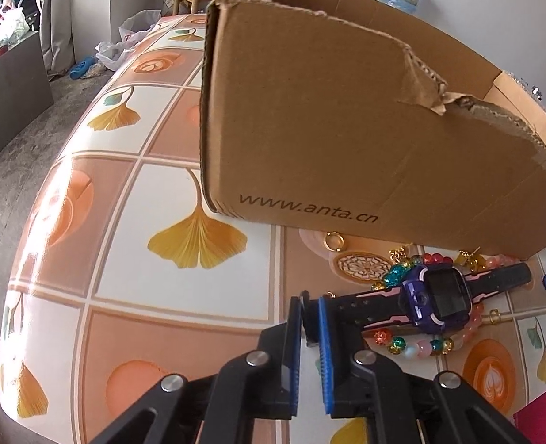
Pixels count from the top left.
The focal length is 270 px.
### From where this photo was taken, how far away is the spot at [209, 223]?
Its depth is about 15.3 centimeters.

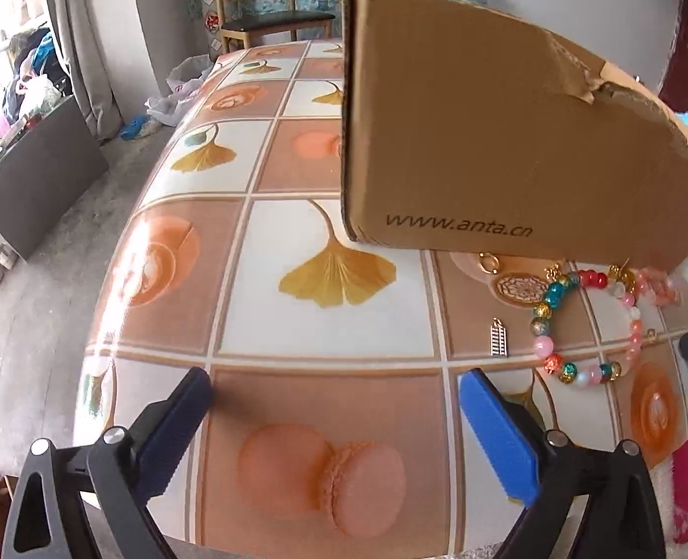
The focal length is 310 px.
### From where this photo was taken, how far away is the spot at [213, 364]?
Its depth is about 11.7 centimeters.

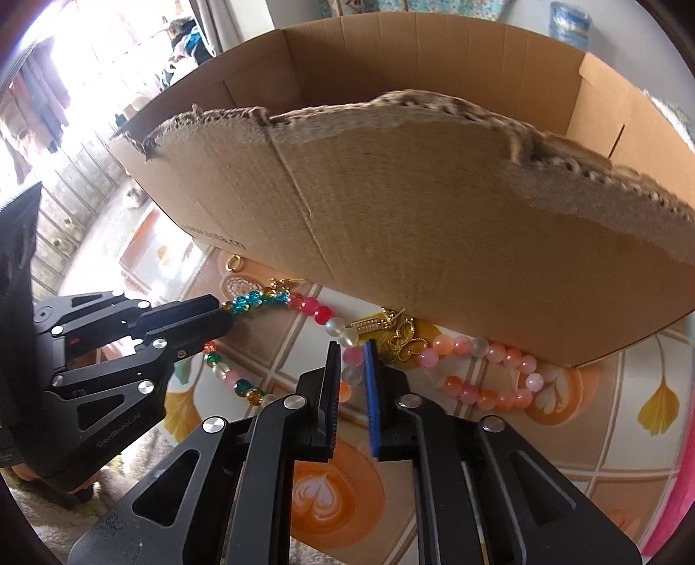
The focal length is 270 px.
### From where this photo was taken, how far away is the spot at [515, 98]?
Its depth is about 15.9 centimeters.

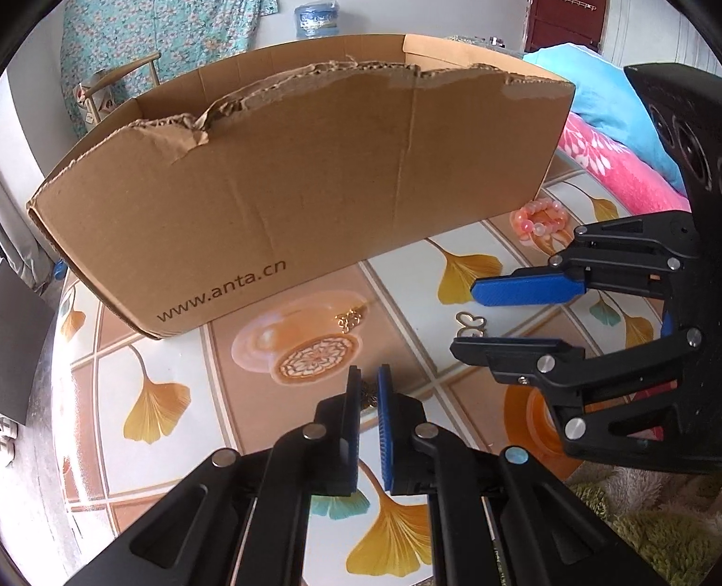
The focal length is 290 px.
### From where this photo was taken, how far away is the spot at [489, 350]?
Its depth is about 11.2 centimeters.

